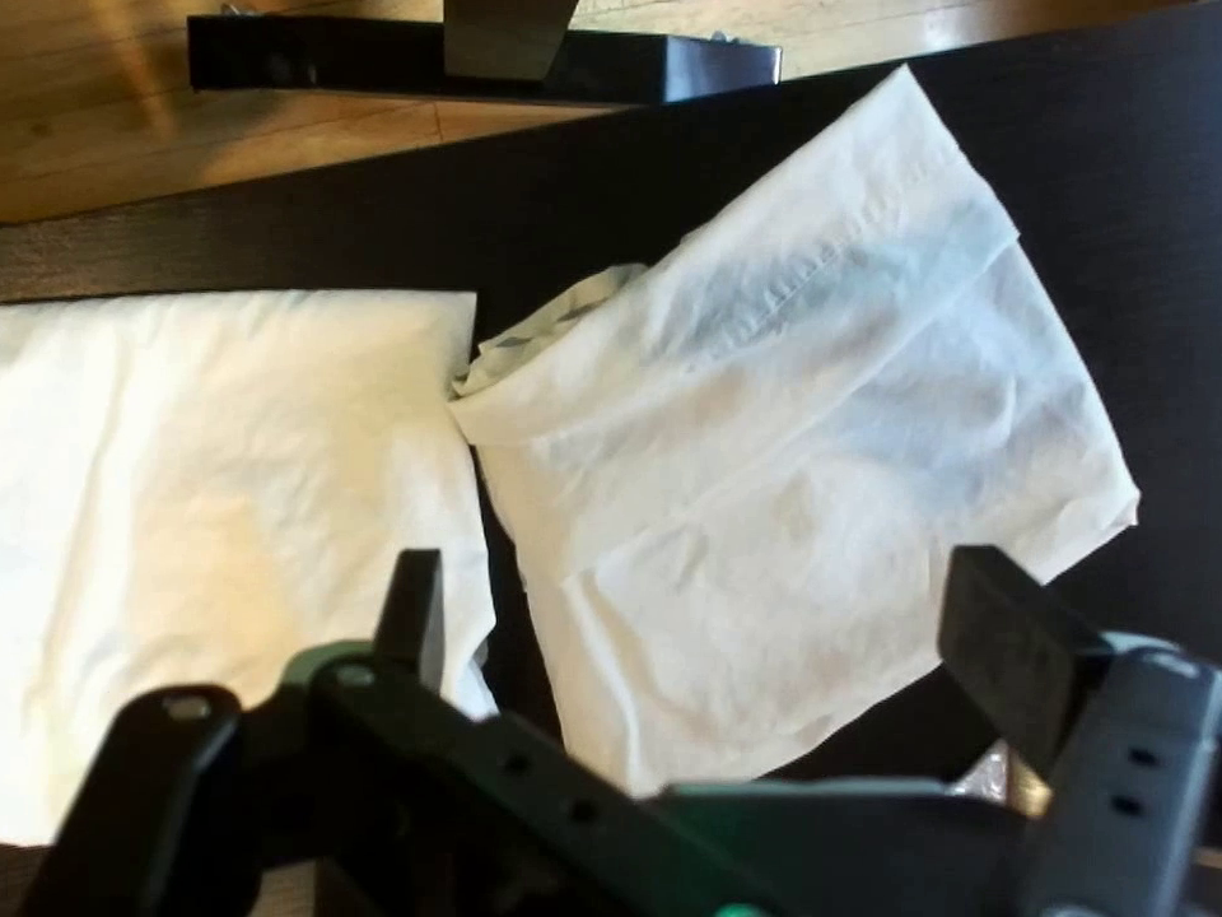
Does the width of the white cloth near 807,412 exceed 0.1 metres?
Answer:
yes
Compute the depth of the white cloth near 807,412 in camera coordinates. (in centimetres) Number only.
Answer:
36.8
